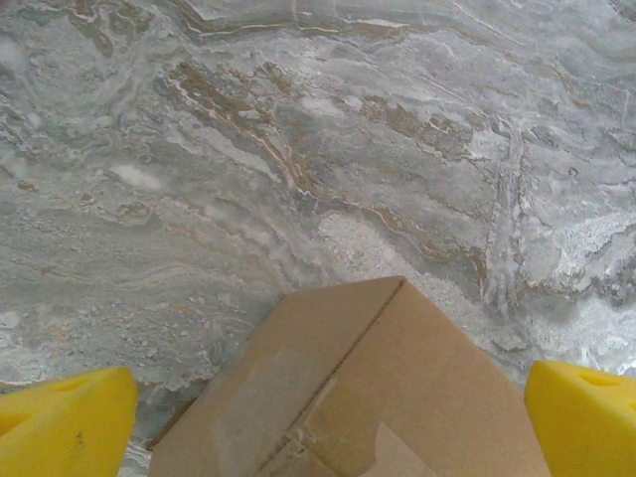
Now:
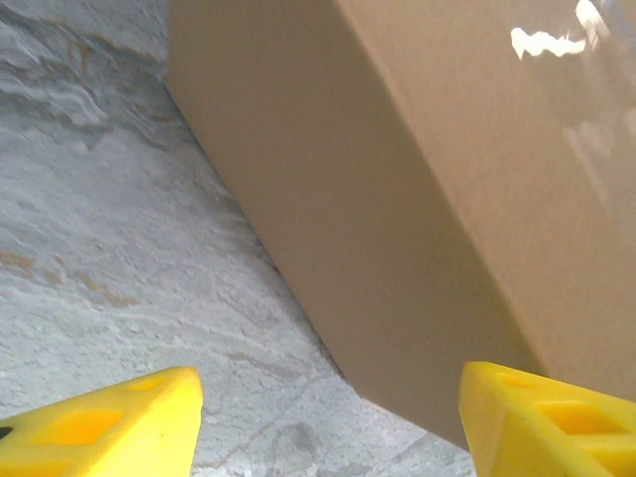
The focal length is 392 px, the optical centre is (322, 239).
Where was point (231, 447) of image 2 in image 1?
out of view
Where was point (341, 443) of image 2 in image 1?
out of view
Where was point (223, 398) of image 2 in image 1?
out of view
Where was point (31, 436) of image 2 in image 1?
on the gripper
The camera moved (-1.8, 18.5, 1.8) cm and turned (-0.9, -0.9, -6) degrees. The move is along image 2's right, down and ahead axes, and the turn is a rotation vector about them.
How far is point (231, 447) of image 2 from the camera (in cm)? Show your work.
Same point in image 1: out of view, so can't triangulate
Depth ≈ 22.1 cm
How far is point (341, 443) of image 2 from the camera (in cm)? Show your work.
Same point in image 1: out of view, so can't triangulate
Depth ≈ 24.4 cm
